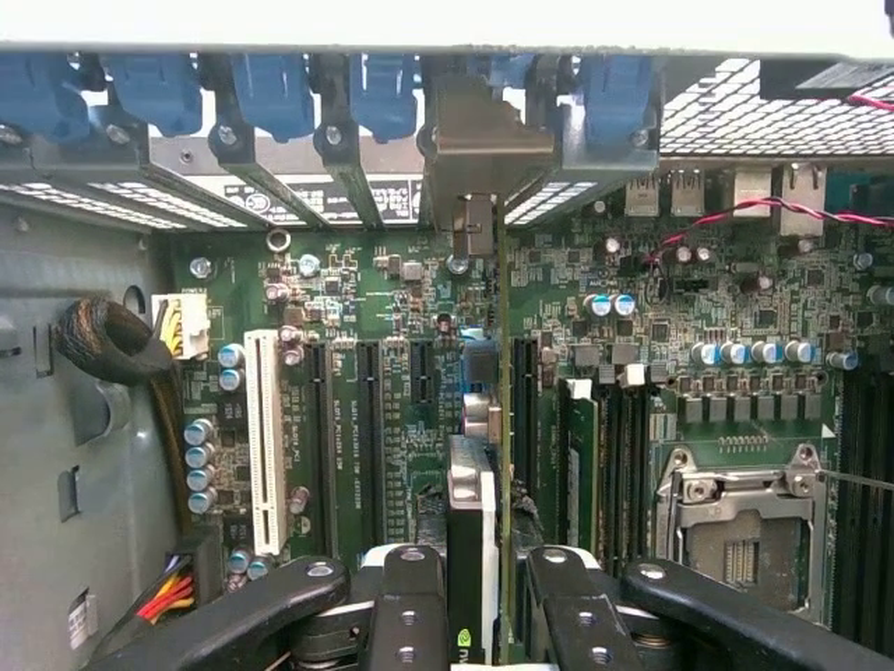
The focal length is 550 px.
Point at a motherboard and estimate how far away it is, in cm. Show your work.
Location: (680, 366)
Endpoints: (184, 364), (842, 401)
Apparent size = √((842 − 184)² + (401 − 364)²) = 659 px
True size ≈ 27.4 cm
Depth = focal length × true size ÷ apparent size = 550 × 27.4 ÷ 659 = 22.9 cm
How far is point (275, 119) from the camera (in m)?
0.10
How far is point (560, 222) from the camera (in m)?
0.22
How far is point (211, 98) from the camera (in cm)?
10.3
